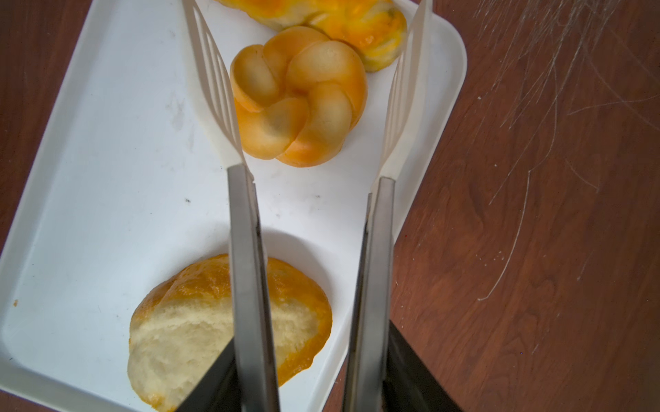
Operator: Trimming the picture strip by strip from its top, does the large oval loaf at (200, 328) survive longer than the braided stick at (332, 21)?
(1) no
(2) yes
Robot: (2) yes
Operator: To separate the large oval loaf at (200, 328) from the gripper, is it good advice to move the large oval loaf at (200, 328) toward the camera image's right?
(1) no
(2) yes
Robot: (1) no
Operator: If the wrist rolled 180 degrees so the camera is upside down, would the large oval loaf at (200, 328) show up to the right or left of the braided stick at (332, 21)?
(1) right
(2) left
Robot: (1) right
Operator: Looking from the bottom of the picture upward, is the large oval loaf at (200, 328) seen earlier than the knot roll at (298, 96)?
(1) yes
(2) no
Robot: (1) yes
